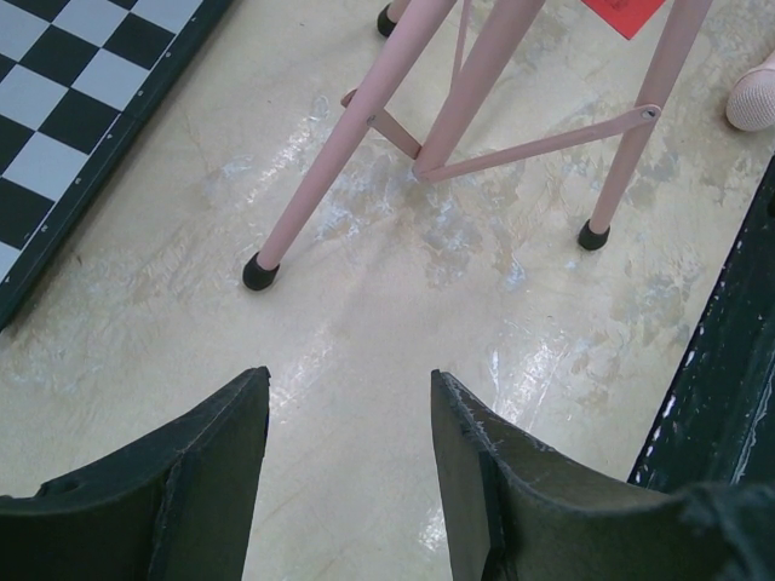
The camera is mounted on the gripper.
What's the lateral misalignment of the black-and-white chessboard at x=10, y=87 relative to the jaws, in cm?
Approximately 22.2 centimeters to the left.
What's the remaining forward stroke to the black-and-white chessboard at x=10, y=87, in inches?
Close to 9.2 inches.
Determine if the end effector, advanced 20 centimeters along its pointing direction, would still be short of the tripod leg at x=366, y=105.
No.
